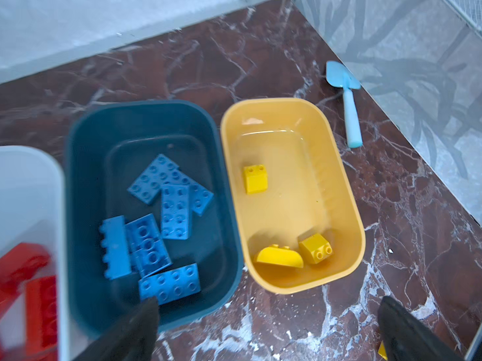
The forward offset of the teal tub at (85, 193) from the gripper's fingertips along the gripper's axis is 159 mm.
Measured against the claw, the teal tub at (85, 193) lies left.
